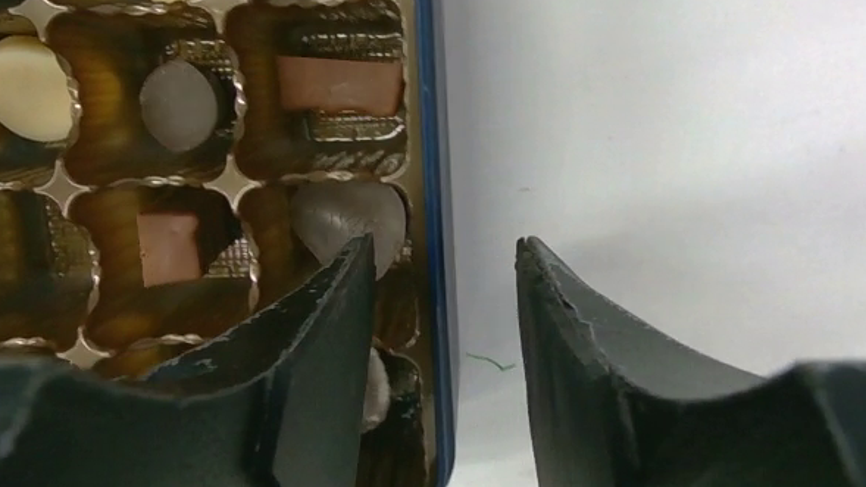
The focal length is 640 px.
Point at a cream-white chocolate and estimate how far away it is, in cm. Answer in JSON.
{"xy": [24, 80], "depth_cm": 17.3}
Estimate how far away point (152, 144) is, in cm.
17.8
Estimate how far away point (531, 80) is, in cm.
19.4
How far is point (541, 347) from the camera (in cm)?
10.1
